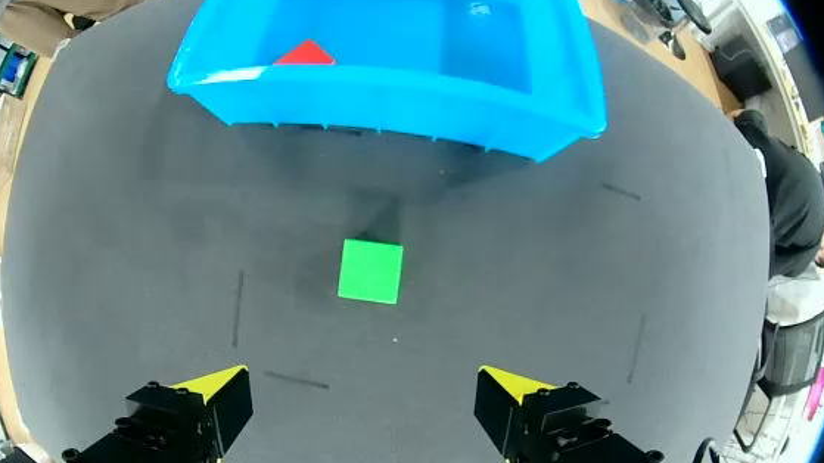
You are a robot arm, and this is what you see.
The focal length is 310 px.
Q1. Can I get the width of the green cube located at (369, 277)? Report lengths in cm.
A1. 2.9cm

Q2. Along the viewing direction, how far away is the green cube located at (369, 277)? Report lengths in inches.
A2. 6.1in

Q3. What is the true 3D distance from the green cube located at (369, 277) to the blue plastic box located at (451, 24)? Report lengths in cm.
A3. 19.8cm

